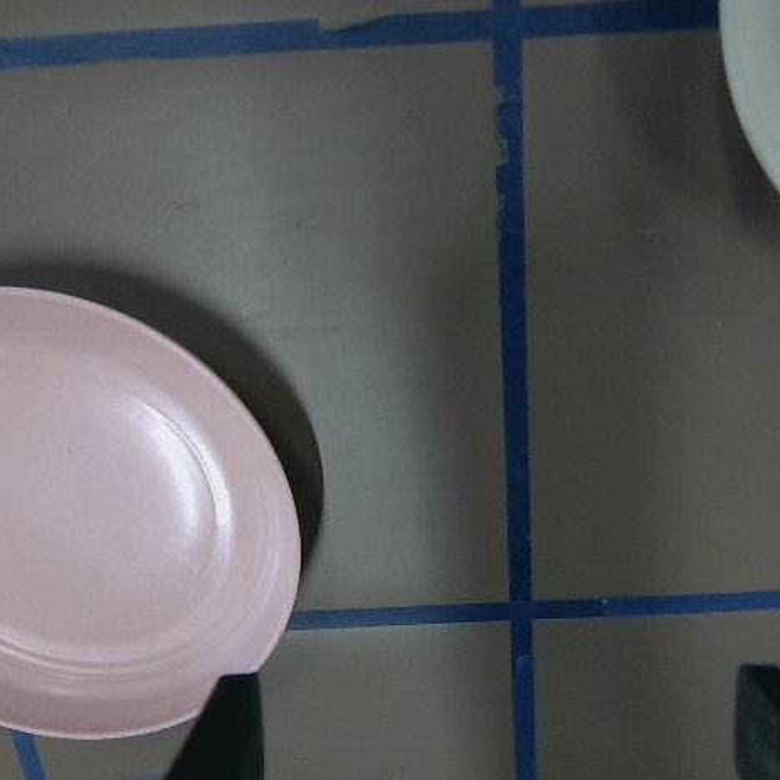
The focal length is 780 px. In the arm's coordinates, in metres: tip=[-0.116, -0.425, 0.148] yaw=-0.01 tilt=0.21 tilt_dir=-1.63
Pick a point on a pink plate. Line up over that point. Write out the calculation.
Pink plate: pixel (94, 521)
Spot straight below the gripper: (469, 415)
Error right in the picture ≈ -0.160 m
Error up in the picture ≈ -0.043 m
Picture right, in the arm's axes = (cos(yaw), sin(yaw)) = (cos(-0.01), sin(-0.01)) = (1.000, -0.010)
Picture up, in the arm's axes = (-sin(yaw), cos(yaw)) = (0.010, 1.000)
Move = error right × picture right + error up × picture up = -0.160 × (1.000, -0.010) + (-0.043) × (0.010, 1.000) = (-0.160, -0.041) m
New position = tip + move = (-0.116, -0.425) + (-0.160, -0.041) = (-0.276, -0.466) m
Distance to move = √((-0.160)² + (-0.041)²) = 0.165 m
Lined up already (within 0.02 m)? 0.165 ≥ 0.02, so no
